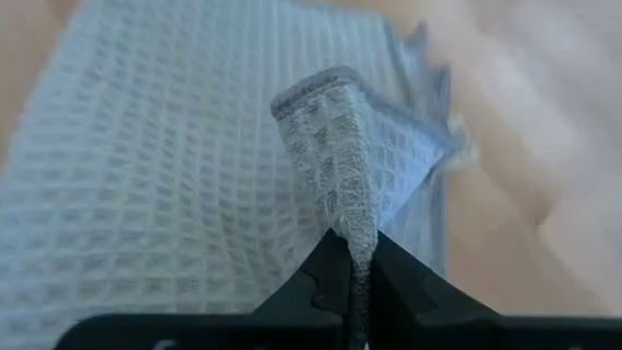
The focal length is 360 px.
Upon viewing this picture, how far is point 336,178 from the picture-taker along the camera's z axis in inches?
3.87

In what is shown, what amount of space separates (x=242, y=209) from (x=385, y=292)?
88 millimetres

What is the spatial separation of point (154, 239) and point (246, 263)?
3.5cm

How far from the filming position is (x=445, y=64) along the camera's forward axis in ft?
0.752

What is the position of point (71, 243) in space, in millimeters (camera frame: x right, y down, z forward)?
(-81, 23, 124)

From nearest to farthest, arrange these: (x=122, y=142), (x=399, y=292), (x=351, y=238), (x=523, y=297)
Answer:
(x=399, y=292) → (x=351, y=238) → (x=122, y=142) → (x=523, y=297)

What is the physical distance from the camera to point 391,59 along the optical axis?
212mm

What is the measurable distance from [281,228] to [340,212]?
57 millimetres

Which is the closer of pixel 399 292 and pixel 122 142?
pixel 399 292

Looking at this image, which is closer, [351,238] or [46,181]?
[351,238]

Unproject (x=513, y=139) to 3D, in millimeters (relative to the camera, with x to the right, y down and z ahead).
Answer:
(126, -22, 216)

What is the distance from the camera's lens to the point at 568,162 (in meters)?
0.222

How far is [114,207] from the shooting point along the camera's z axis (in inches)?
5.21

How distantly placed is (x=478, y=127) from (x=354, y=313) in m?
0.170

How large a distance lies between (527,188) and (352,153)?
0.507 ft

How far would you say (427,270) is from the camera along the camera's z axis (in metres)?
0.072

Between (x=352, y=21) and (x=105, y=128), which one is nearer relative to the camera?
(x=105, y=128)

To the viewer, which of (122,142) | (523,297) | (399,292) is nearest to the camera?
(399,292)

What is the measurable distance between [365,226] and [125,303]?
3.39 inches

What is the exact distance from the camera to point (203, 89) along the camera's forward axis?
0.168 metres

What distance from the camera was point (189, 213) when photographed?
0.141m

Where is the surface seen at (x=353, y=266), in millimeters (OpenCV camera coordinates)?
(10, 21, 83)

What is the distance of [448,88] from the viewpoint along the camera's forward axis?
217 mm
